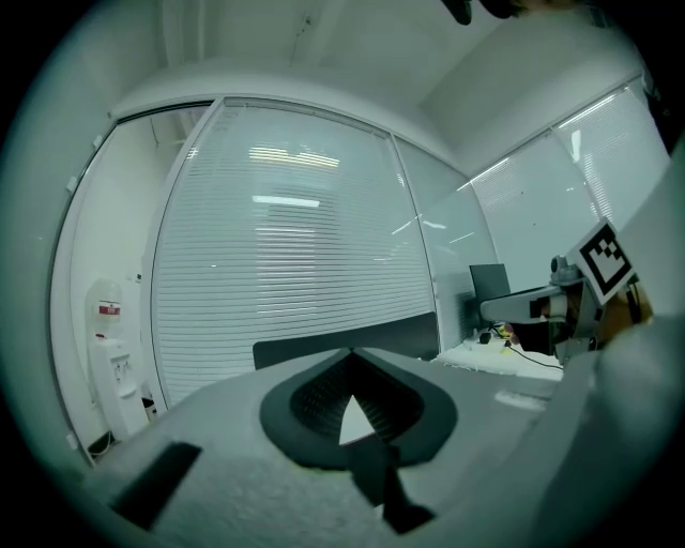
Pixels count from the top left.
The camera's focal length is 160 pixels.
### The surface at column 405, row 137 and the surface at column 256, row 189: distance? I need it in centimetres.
about 130.8 centimetres

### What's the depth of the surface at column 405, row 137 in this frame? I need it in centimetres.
about 109.9 centimetres

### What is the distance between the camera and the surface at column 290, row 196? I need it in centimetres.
about 61.4 centimetres

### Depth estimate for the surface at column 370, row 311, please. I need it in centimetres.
about 64.3 centimetres

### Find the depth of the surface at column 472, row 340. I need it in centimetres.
about 78.2 centimetres

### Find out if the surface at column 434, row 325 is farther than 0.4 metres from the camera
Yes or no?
yes

